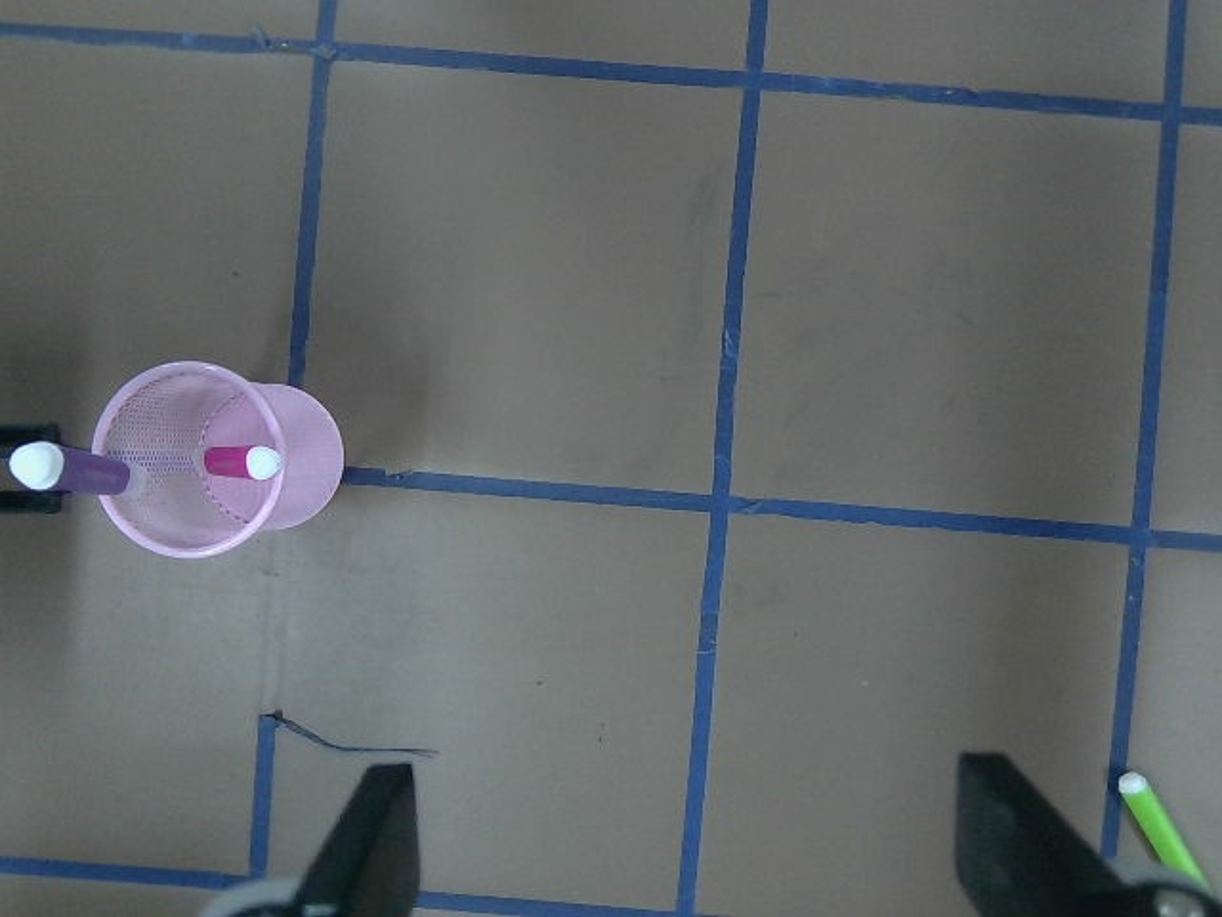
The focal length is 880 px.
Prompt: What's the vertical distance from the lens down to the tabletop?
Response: Approx. 50.2 centimetres.

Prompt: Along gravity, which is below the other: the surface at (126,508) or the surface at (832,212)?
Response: The surface at (832,212).

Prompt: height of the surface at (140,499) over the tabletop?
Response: Approx. 7.6 centimetres.

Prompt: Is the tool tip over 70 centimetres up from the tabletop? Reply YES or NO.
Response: NO.

